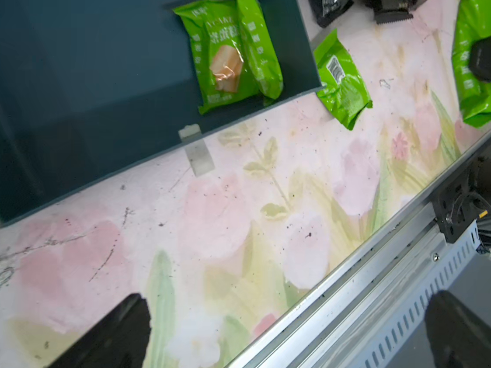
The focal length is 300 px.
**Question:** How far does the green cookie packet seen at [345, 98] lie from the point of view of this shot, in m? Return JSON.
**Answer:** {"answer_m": 0.274}

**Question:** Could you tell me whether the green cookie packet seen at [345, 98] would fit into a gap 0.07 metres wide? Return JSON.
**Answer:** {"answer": true}

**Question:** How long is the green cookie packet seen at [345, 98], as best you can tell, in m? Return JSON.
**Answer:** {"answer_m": 0.073}

